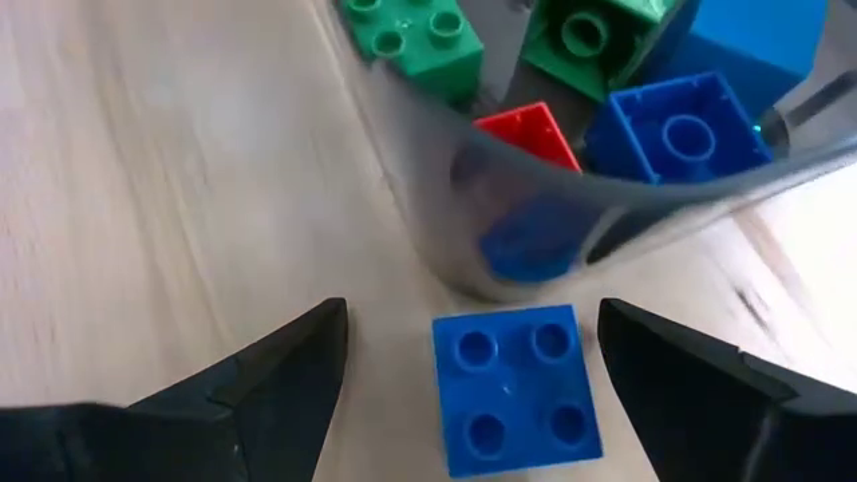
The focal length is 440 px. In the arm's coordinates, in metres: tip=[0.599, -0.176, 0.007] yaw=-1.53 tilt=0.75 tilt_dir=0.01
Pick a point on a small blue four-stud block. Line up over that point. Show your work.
Small blue four-stud block: pixel (516, 390)
Where the gripper would land: (478, 315)
Gap right in the picture ≈ 0.005 m
Gap up in the picture ≈ -0.019 m
Picture right, in the arm's axes = (cos(yaw), sin(yaw)) = (cos(-1.53), sin(-1.53)) = (0.041, -0.999)
Picture up, in the arm's axes = (-sin(yaw), cos(yaw)) = (0.999, 0.041)
Move = gap right × picture right + gap up × picture up = 0.005 × (0.041, -0.999) + (-0.019) × (0.999, 0.041) = (-0.019, -0.006) m
Goal = tip + move = (0.599, -0.176) + (-0.019, -0.006) = (0.580, -0.182) m
Length of the move = √((-0.019)² + (-0.006)²) = 0.01992 m
Lined up already (within 0.02 m)? 0.01992 < 0.02, so yes
